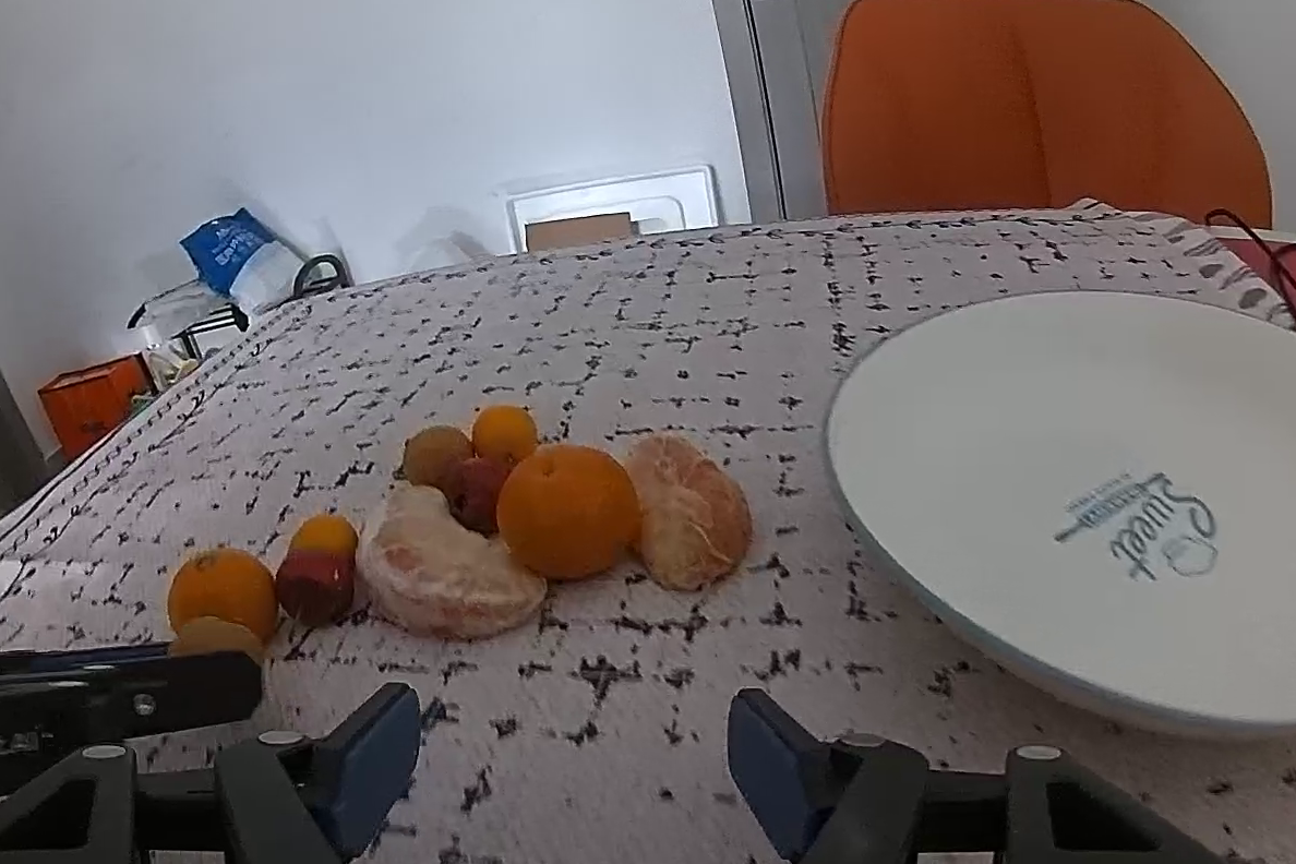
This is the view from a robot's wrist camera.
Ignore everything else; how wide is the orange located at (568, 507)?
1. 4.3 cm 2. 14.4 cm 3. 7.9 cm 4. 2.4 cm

1

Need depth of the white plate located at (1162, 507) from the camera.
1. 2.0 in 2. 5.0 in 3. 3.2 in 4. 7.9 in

4

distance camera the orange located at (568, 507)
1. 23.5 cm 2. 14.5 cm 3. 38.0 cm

1

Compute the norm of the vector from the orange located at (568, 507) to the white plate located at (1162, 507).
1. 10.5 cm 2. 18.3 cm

2

